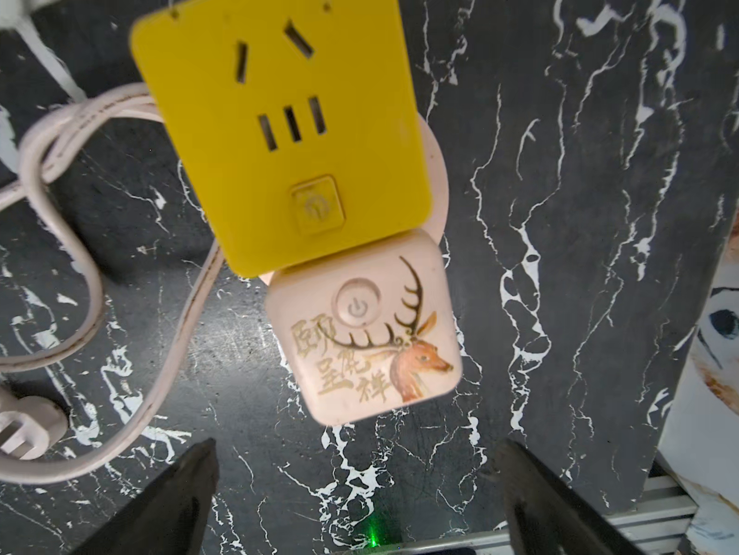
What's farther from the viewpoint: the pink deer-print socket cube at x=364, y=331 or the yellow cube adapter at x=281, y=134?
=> The pink deer-print socket cube is the farther one.
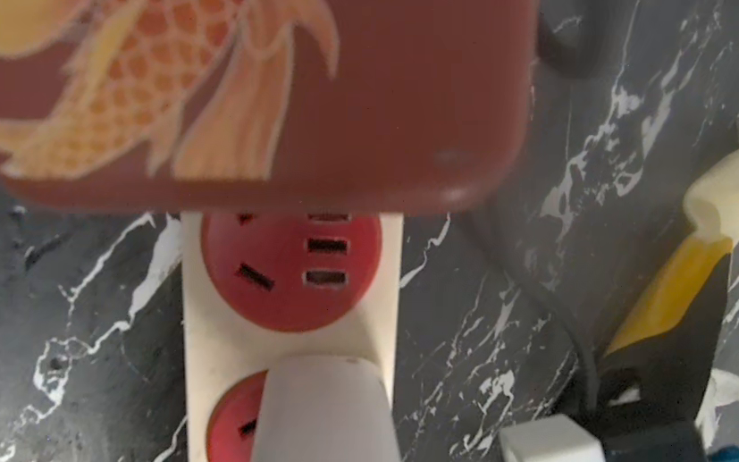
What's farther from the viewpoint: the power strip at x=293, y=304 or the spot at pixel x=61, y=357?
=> The spot at pixel x=61, y=357 is the farther one.
